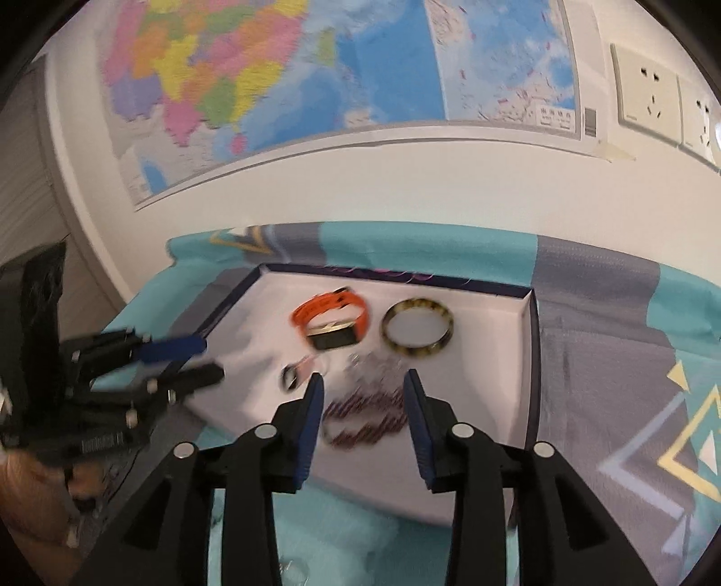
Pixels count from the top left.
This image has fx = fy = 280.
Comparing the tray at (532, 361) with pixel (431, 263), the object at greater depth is pixel (431, 263).
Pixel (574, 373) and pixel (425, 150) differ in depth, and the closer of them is pixel (574, 373).
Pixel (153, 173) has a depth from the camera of 41.0 centimetres.
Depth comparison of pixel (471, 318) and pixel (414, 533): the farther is pixel (471, 318).
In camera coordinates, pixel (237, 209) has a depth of 39.0 centimetres.
